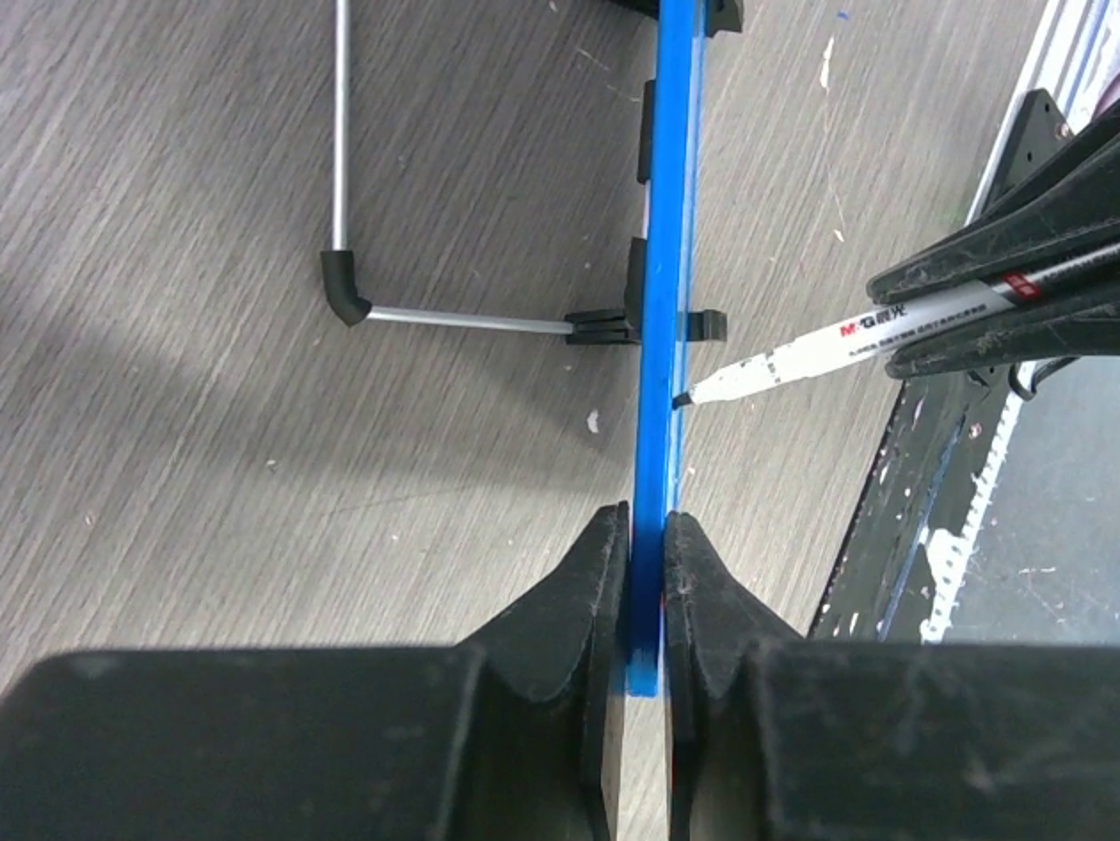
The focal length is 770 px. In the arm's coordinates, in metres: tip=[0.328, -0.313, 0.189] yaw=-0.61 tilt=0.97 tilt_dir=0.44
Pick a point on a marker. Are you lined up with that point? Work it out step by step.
Marker: pixel (843, 338)
Going straight down, the gripper lands at: (380, 452)
Gap right in the image ≈ 0.053 m
Gap up in the image ≈ 0.037 m
Image right, in the arm's axes = (cos(yaw), sin(yaw)) = (cos(-0.61), sin(-0.61)) = (0.820, -0.573)
Image up, in the arm's axes = (-sin(yaw), cos(yaw)) = (0.573, 0.820)
Move = gap right × image right + gap up × image up = 0.053 × (0.820, -0.573) + 0.037 × (0.573, 0.820) = (0.065, 0.000) m
Target = tip + move = (0.328, -0.313) + (0.065, 0.000) = (0.393, -0.313) m
Distance to move = √(0.065² + 0.000²) = 0.065 m
Lined up (within 0.02 m)? 0.065 ≥ 0.02, so no
